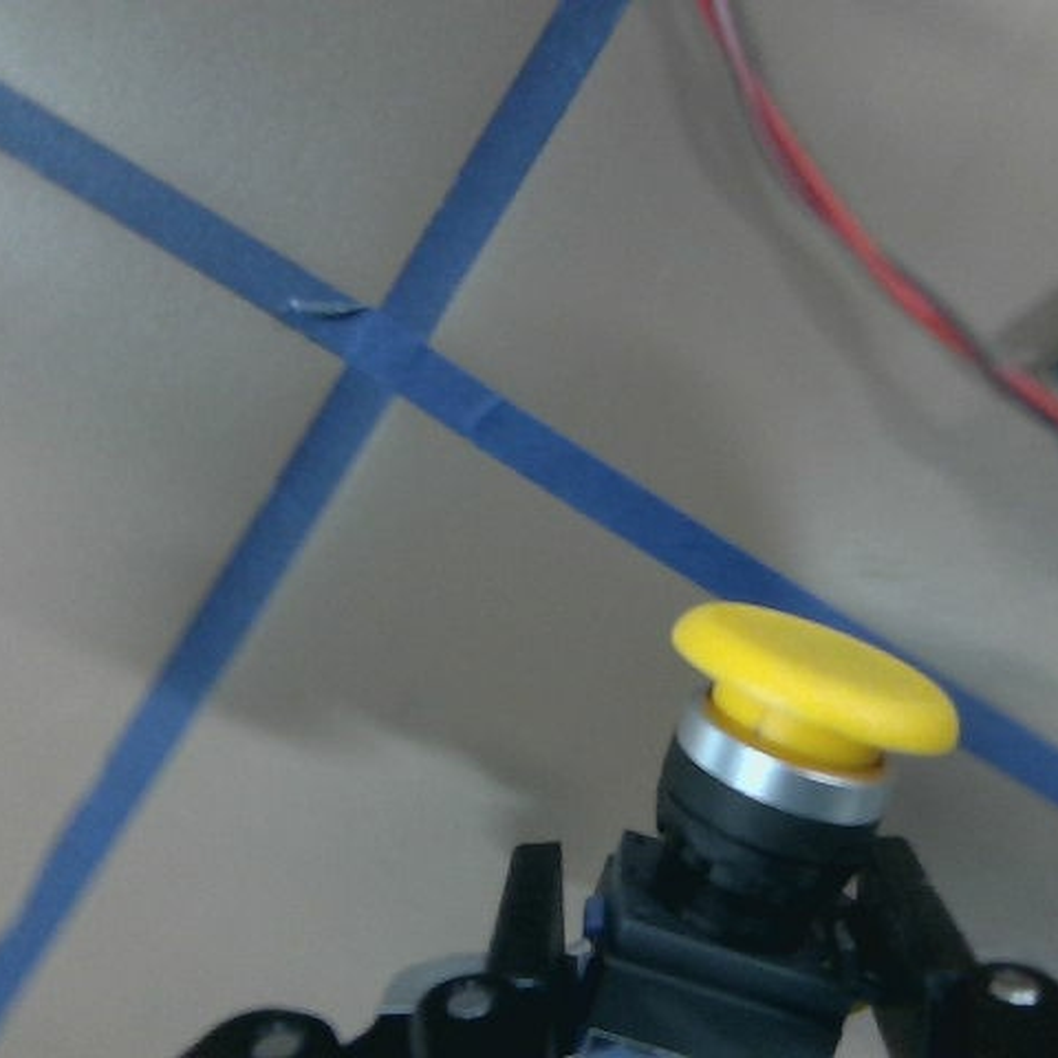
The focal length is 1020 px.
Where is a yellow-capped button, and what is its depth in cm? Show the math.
Position in the image: (821, 699)
Edge pixels: (674, 641), (948, 750)
Size in the image = sqrt((948 - 674)^2 + (750 - 641)^2) = 295 px
Real size ≈ 3.9 cm
Distance from the camera = focal length * real size / size in the image = 1020 * 3.9 / 295 = 13.5 cm
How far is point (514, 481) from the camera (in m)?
0.19
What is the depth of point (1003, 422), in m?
0.19
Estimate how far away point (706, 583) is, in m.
0.19
